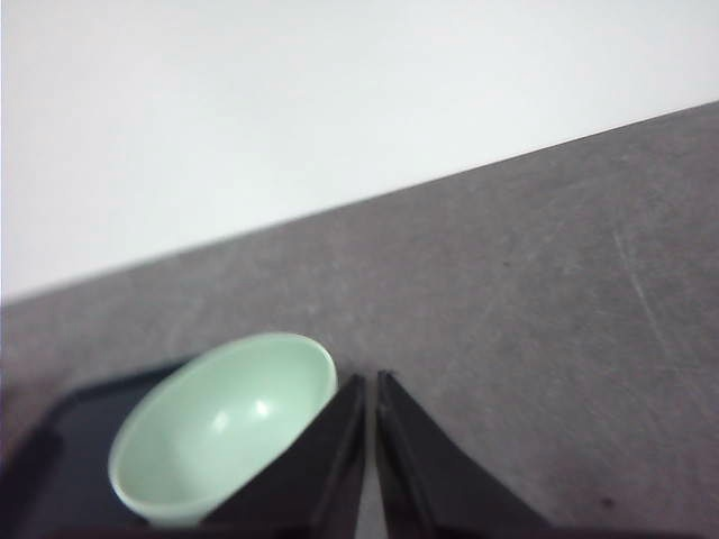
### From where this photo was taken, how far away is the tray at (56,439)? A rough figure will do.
0.42 m.

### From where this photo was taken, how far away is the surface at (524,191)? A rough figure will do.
0.59 m.

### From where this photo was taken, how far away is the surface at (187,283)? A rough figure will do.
0.66 m.

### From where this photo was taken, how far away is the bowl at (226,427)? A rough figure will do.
0.37 m.

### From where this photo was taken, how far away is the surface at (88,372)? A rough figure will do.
0.52 m.

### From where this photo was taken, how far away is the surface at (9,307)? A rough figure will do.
0.80 m.

